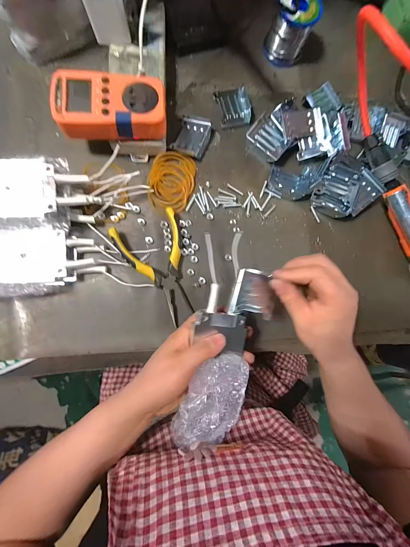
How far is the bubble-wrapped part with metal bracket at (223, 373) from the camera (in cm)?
25.9
